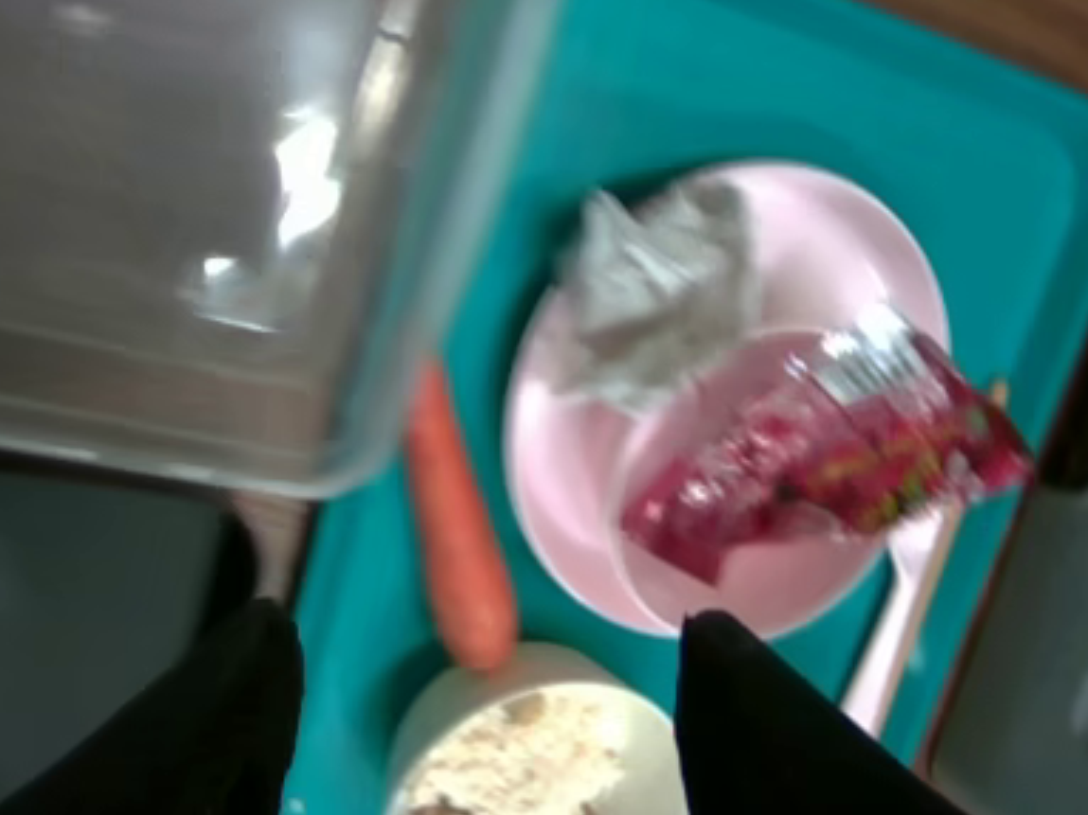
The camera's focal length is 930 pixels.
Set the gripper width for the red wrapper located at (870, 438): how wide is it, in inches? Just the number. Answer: 2.4
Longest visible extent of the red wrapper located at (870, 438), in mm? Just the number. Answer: 123
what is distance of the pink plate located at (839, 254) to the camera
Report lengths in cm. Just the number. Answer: 35.1
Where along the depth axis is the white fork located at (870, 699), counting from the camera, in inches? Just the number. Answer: 16.8
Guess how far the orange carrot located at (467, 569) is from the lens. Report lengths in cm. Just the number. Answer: 32.3
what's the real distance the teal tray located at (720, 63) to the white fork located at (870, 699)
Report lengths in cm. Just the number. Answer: 30.2
